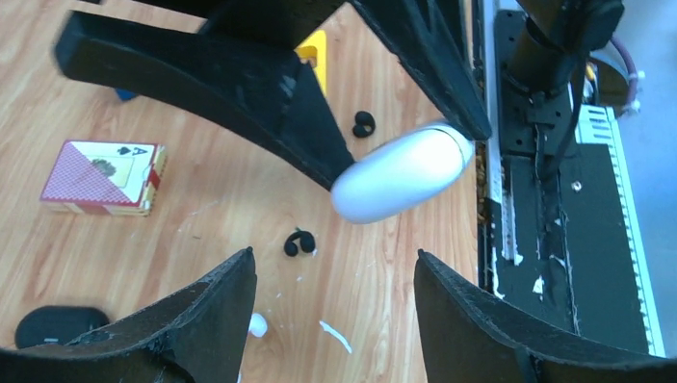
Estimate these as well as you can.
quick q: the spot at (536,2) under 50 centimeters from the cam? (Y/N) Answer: Y.
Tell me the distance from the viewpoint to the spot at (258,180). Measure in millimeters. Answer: 387
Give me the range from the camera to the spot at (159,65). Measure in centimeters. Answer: 13.5
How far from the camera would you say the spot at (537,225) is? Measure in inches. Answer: 14.4
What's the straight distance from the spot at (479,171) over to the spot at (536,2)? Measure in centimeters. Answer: 15.0
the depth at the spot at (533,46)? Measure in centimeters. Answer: 38.8
